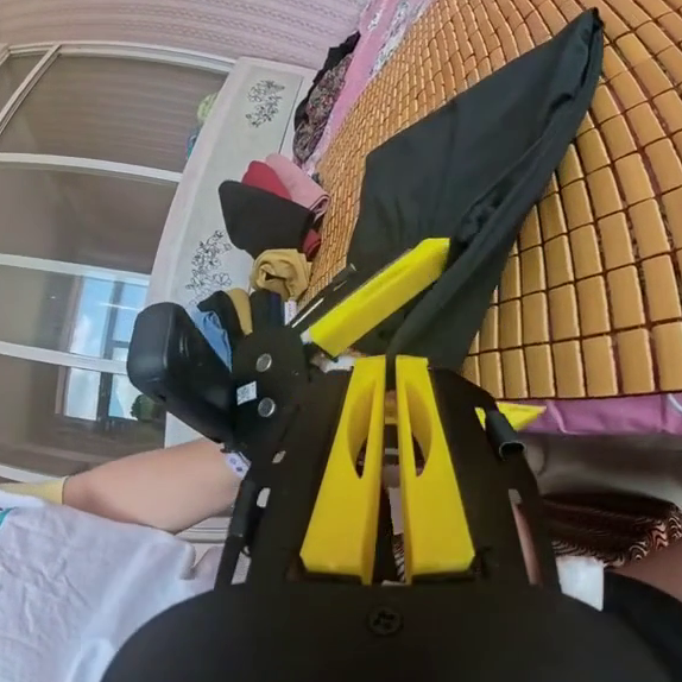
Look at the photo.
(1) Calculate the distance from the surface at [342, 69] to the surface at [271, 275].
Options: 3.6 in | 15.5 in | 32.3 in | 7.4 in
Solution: 32.3 in
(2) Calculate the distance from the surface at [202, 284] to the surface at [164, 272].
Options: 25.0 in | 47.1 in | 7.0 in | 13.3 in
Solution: 7.0 in
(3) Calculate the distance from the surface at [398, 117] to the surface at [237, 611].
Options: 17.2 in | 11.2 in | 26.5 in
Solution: 26.5 in
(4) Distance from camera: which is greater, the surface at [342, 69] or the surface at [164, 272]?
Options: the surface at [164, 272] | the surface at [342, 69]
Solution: the surface at [164, 272]
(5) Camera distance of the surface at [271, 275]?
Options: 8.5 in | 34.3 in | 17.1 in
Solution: 34.3 in
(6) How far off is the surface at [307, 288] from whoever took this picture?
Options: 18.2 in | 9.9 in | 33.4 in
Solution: 33.4 in
